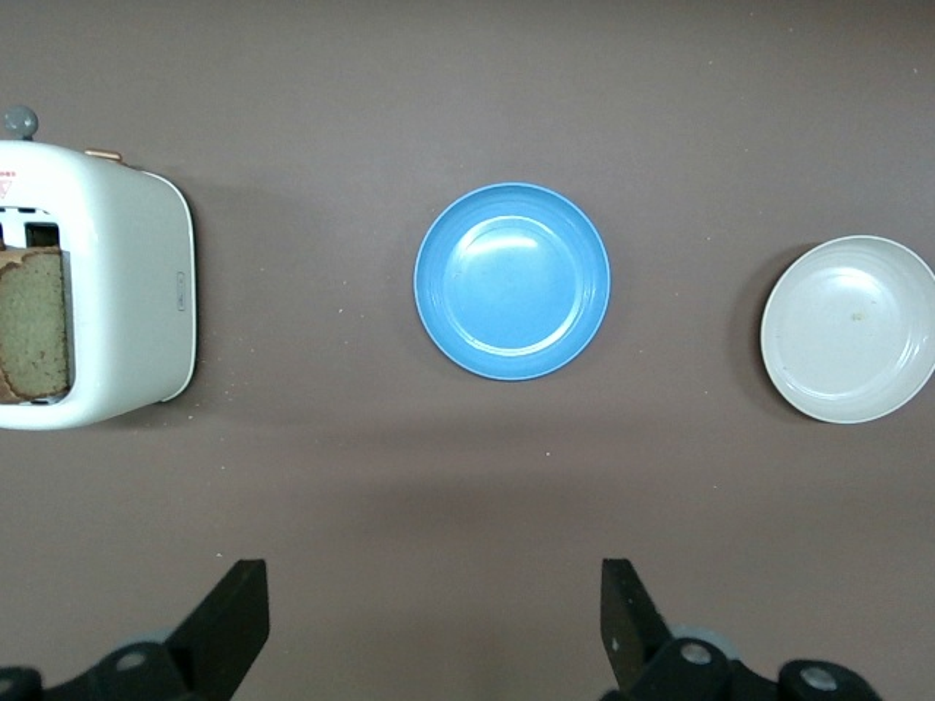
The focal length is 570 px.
(1) Sideways bump of the toaster with the gripper: leading edge is left or right, camera view?
Solution: Left
(2) Seen from the wrist camera, if the arm fetches the toaster and brings it back to the gripper's starting point, is the trip back a move to the left?
Solution: No
